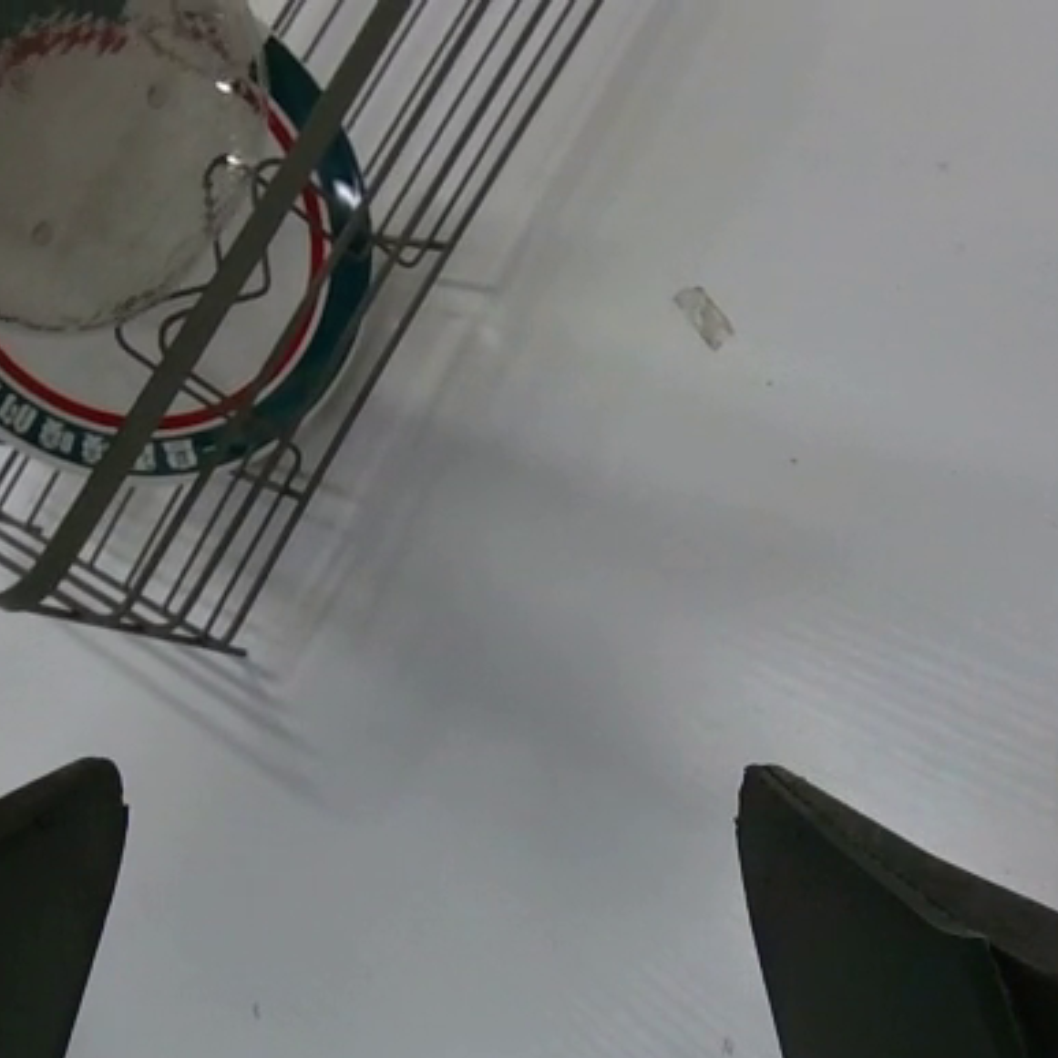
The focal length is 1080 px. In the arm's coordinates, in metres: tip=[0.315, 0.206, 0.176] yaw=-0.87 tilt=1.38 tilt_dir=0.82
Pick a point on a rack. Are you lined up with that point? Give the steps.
Rack: pixel (438, 83)
Spot straight below the gripper: (771, 972)
Offset right in the image ≈ -0.092 m
Offset up in the image ≈ 0.381 m
Image right, in the arm's axes = (cos(yaw), sin(yaw)) = (cos(-0.87), sin(-0.87)) = (0.645, -0.764)
Image up, in the arm's axes = (-sin(yaw), cos(yaw)) = (0.764, 0.645)
Move = offset right * image right + offset up * image up = -0.092 * (0.645, -0.764) + 0.381 * (0.764, 0.645) = (0.232, 0.316) m
New position = tip + move = (0.315, 0.206) + (0.232, 0.316) = (0.547, 0.522) m
Distance to move = sqrt(0.232^2 + 0.316^2) = 0.392 m
Lined up (within 0.02 m)? 0.392 >= 0.02, so no
